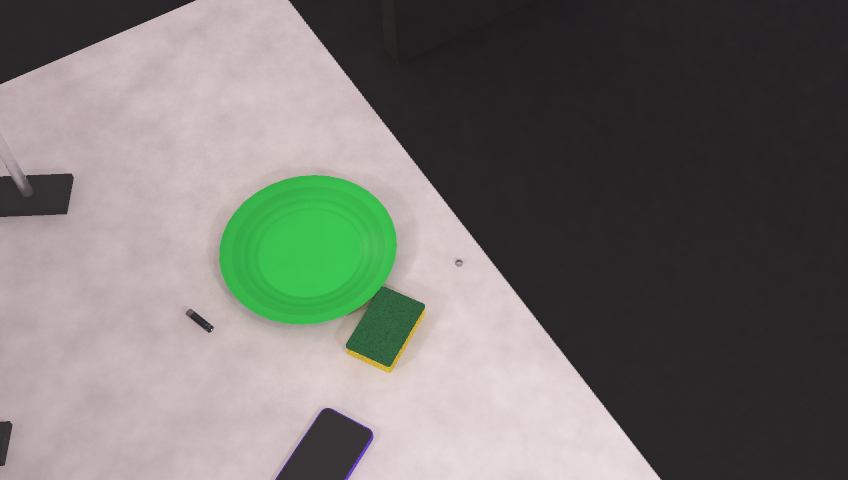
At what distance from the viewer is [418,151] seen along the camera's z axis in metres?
2.57

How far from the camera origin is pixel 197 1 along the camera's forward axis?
1799 millimetres

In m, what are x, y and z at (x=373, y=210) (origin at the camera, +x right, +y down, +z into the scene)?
(-0.072, -0.042, 1.534)

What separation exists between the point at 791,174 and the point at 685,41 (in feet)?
1.53

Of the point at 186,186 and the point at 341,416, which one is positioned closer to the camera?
the point at 341,416

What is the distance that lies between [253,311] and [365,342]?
160 millimetres

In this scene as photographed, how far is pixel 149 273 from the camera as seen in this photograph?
1.51m

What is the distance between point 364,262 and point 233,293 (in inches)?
7.26

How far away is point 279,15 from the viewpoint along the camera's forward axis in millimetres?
1776

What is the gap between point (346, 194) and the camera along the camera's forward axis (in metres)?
1.55

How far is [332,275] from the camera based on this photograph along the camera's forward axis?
58.71 inches

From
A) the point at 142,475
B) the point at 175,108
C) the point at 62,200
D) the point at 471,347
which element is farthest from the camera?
the point at 175,108

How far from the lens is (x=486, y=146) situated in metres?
2.57

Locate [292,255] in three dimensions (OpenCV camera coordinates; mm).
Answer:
(-185, 22, 1511)

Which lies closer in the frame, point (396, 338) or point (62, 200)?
point (396, 338)

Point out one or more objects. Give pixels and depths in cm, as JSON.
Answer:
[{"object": "plate", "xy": [308, 249], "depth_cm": 151.6}]

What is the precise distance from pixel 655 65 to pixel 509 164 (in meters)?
0.49

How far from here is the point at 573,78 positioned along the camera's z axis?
8.804 ft
